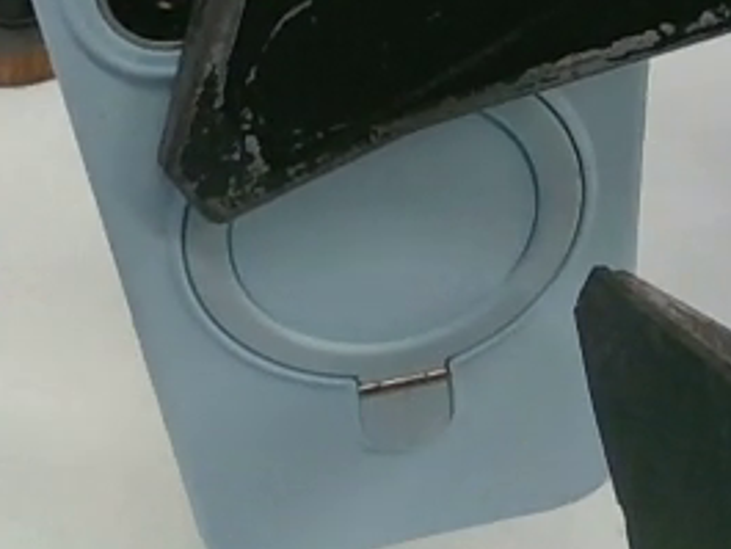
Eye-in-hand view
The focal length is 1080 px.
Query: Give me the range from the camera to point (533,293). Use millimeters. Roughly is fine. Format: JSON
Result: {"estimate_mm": 158}
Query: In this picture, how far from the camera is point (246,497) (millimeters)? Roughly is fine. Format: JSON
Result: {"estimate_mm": 174}
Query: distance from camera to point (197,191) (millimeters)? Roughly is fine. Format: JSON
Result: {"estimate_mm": 132}
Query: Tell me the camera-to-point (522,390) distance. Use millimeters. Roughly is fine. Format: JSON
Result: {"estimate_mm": 168}
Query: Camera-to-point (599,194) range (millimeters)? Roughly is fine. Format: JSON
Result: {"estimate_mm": 151}
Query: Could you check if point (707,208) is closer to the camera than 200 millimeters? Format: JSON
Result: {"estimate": false}
